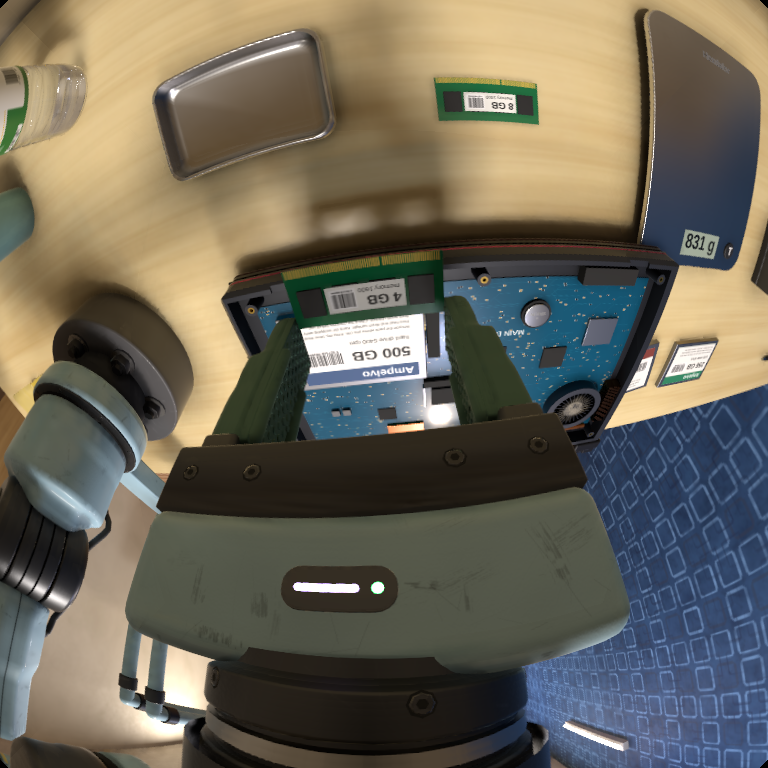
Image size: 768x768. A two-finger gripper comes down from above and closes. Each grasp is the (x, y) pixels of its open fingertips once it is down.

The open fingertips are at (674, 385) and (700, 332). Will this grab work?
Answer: Yes

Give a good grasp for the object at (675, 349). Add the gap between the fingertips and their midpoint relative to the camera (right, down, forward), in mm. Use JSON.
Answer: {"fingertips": [[676, 385], [701, 332]], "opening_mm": 90, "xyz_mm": [394, -31, 286]}

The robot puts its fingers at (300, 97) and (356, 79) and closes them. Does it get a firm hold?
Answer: Yes

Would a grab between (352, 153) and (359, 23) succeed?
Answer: No

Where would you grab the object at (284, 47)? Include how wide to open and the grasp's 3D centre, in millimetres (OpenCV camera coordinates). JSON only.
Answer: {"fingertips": [[232, 47], [259, 166]], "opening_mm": 90, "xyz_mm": [-86, -171, 133]}

